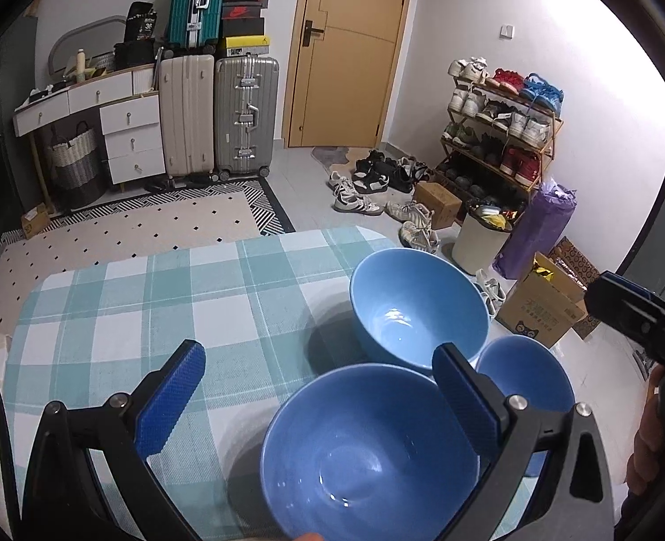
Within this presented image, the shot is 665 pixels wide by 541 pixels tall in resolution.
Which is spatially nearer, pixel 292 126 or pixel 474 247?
pixel 474 247

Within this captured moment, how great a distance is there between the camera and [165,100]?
44.55 inches

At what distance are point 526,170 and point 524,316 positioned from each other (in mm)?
937

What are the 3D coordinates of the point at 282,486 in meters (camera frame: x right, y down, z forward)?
(-0.040, 0.188, 0.177)

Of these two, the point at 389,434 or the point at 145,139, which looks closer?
the point at 389,434

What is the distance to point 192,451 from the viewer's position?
0.22 m

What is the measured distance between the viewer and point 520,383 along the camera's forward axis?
0.30m

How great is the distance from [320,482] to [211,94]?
179.1 cm

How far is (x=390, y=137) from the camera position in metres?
2.82

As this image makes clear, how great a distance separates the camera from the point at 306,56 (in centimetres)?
180.3

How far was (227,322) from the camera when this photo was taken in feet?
1.19

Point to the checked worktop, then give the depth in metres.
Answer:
[156,305], 0.352 metres

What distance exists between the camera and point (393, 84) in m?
2.37

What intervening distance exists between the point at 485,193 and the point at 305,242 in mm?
1784

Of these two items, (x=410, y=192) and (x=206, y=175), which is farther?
(x=410, y=192)

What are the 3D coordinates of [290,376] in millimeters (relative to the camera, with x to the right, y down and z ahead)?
(-52, 136, 326)

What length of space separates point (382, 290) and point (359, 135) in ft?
8.71

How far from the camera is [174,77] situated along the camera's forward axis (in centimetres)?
106.7
